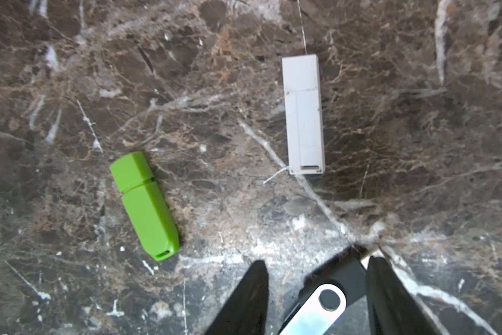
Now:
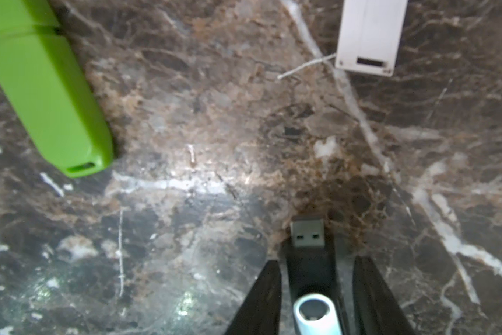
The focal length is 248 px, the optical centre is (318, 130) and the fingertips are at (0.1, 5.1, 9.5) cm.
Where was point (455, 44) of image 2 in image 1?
[363, 143]
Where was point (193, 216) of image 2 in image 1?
[226, 280]
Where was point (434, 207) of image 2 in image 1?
[386, 256]
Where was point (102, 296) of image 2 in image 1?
out of view
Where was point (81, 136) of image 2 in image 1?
[162, 234]
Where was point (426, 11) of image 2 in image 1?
[340, 129]
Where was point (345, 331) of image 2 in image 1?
out of view
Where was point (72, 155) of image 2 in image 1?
[158, 246]
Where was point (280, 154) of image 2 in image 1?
[272, 230]
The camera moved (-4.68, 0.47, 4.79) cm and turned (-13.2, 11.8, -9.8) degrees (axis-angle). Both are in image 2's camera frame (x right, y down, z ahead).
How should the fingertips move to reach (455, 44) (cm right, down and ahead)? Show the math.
Match in image 1: (363, 143)
Lens distortion: small
Without the rotation = (363, 143) rotated by (13.2, -11.8, 9.8) degrees = (314, 89)
Shift in x = 314 - 455 = -141 px
Pixels from centre = 314 - 318 = -4 px
Depth = (focal length * move right - pixels from centre * move ahead) / shift = (248 * (-4.68) - (-4) * 4.79) / (-141) = (-1160.64 - (-19.16)) / (-141) = -1141.48 / (-141) = 8.1 cm
Right of the camera: about 4.5 cm
Down from the camera: about -2.6 cm
From the fingertips = (right, down, depth) - fingertips = (4.5, -2.6, 8.1) - (0.1, 5.1, 9.5) = (4.4, -7.7, -1.4) cm
Between the fingers? no
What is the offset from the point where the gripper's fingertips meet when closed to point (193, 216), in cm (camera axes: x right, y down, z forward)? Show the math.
Match in image 1: (226, 280)
Lens distortion: small
Without the rotation = (226, 280) rotated by (13.2, -11.8, 9.8) degrees = (155, 201)
Shift in x = 155 - 193 = -38 px
Pixels from centre = 155 - 318 = -163 px
Depth = (focal length * move right - pixels from centre * move ahead) / shift = (248 * (-4.68) - (-163) * 4.79) / (-38) = (-1160.64 - (-780.77)) / (-38) = -379.87 / (-38) = 10.0 cm
Right of the camera: about -5.0 cm
Down from the camera: about 3.2 cm
From the fingertips = (right, down, depth) - fingertips = (-5.0, 3.2, 10.0) - (0.1, 5.1, 9.5) = (-5.1, -1.9, 0.5) cm
Between the fingers? no
